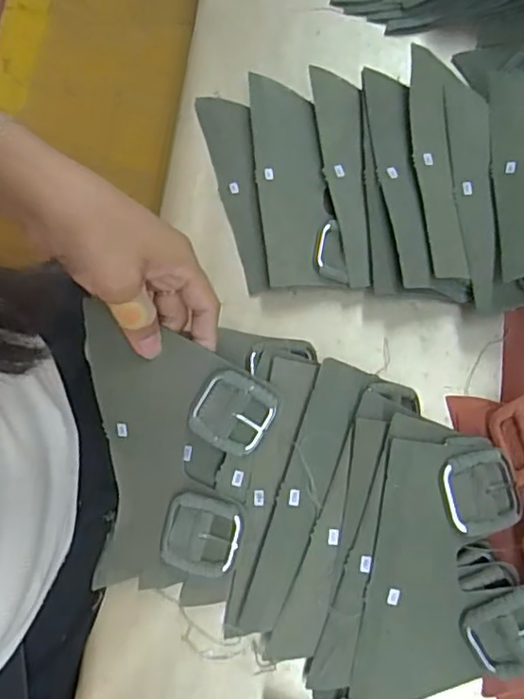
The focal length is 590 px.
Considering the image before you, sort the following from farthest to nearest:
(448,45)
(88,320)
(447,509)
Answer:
(448,45) > (88,320) > (447,509)

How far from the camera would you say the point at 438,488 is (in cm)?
32.9

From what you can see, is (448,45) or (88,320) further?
(448,45)

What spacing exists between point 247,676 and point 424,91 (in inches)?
15.45

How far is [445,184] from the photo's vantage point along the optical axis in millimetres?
390

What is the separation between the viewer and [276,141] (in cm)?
42.5

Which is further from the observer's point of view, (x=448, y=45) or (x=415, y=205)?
(x=448, y=45)

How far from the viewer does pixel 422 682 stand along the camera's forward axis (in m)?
0.34

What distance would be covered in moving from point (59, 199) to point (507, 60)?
0.35 m

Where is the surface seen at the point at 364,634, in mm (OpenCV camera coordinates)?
(58, 159, 335)

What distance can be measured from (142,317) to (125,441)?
0.08 meters

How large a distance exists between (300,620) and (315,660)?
0.03 metres

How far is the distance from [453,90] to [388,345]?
185 millimetres

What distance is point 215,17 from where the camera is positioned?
48.7 cm

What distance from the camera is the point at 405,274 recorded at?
1.247 ft

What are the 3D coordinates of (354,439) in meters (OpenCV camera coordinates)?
(0.055, 0.052, 0.346)

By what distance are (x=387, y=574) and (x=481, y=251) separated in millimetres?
208

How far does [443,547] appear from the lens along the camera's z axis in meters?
0.32

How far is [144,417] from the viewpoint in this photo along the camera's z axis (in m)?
0.37

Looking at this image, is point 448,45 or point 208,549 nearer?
point 208,549

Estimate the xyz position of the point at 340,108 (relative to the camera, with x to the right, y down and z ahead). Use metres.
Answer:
(0.057, -0.176, 0.422)

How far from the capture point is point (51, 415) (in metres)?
0.34

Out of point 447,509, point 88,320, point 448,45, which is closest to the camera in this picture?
point 447,509
